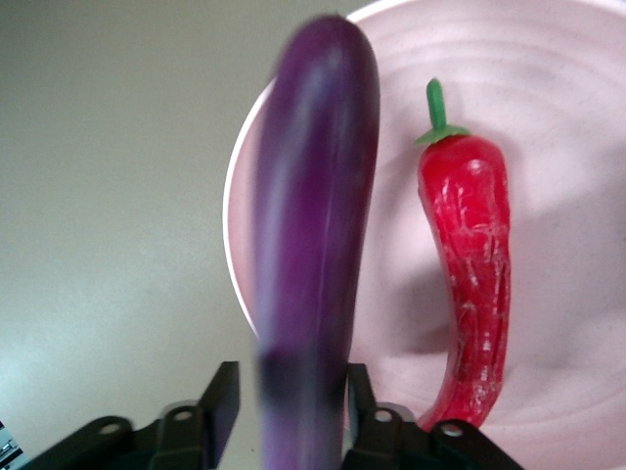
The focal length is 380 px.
Operator: What's the range from the camera to the pink plate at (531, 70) in inches?
Robot: 4.7 inches.
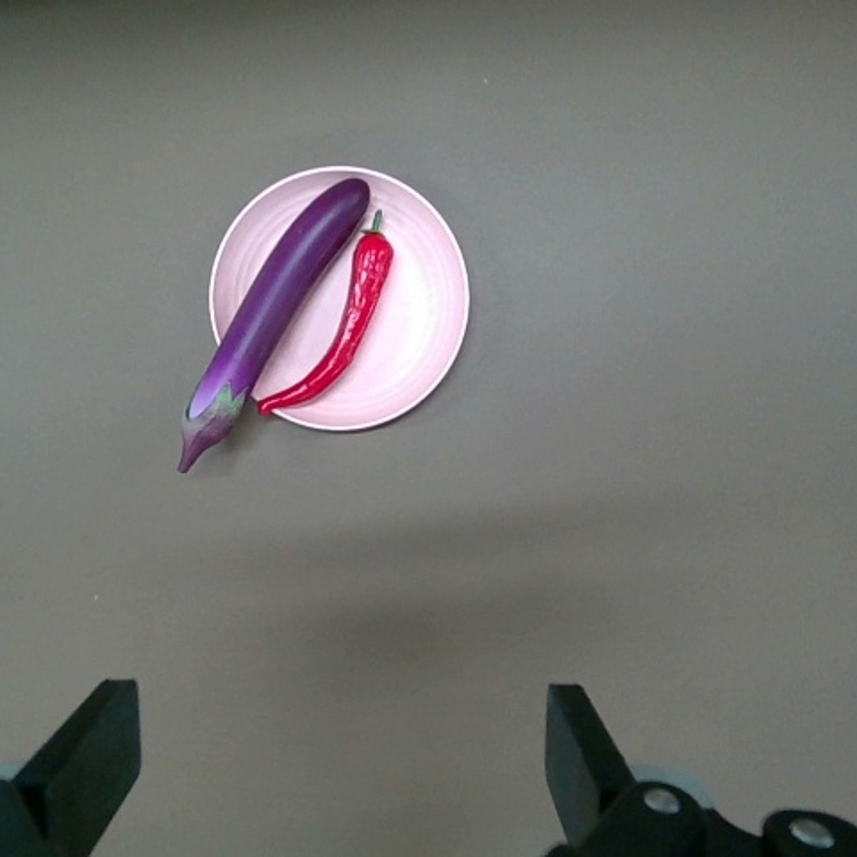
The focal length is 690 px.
Operator: What's the range from the camera to the pink plate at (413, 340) in inches?
Robot: 21.2 inches.
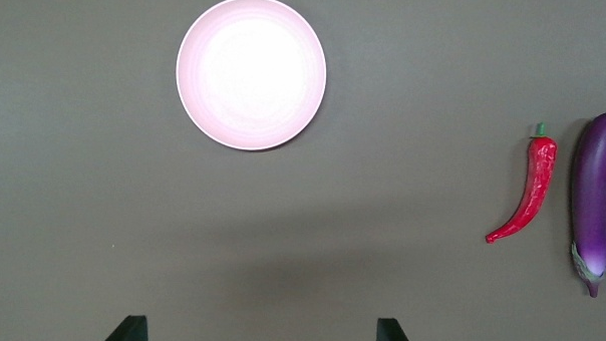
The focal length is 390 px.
Operator: What's the range from the camera to the pink plate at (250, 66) in inches?
Robot: 20.5 inches.
